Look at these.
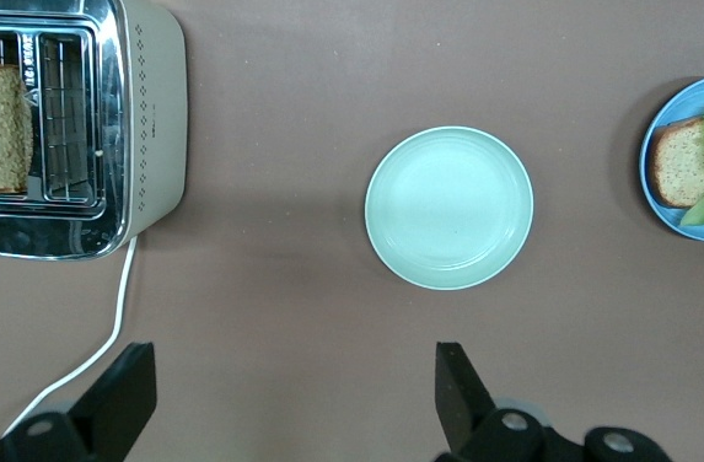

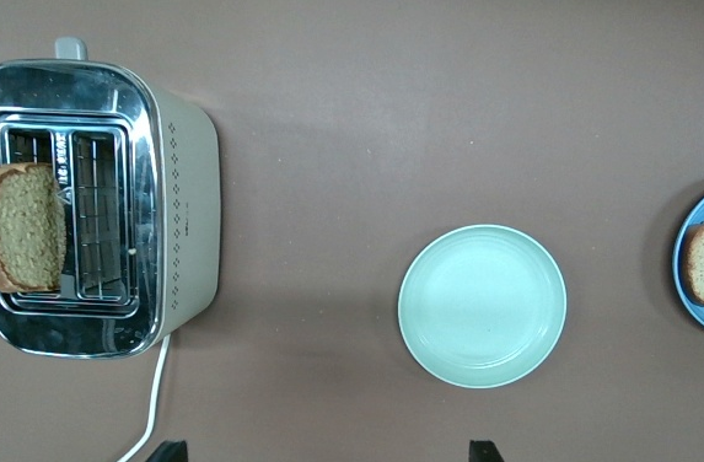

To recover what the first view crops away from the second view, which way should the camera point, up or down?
up
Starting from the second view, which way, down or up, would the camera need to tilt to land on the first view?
down
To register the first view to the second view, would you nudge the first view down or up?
down
